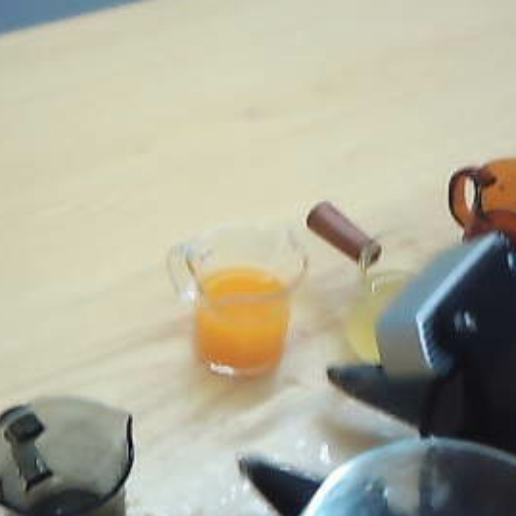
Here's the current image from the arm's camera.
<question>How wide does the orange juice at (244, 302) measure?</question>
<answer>47 mm</answer>
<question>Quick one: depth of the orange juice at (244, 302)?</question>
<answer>432 mm</answer>
